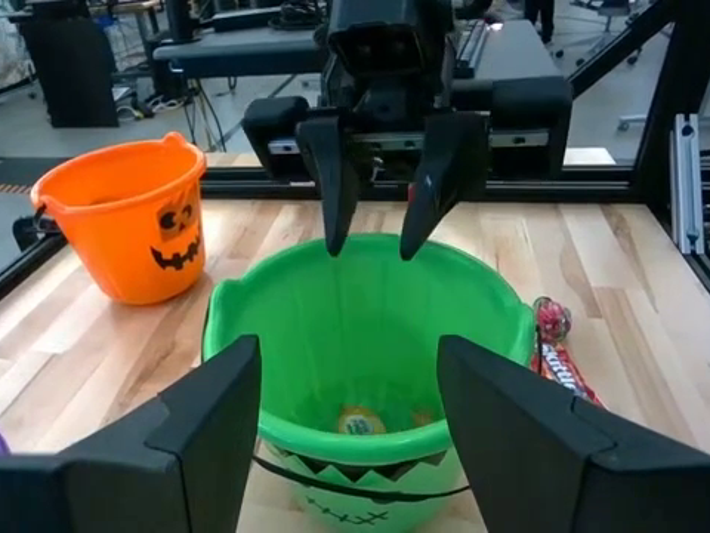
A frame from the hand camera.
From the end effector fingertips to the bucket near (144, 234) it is 36.7 cm.
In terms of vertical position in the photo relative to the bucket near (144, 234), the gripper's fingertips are further down.
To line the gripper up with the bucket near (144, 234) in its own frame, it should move 16.0 cm left and 6.2 cm down.
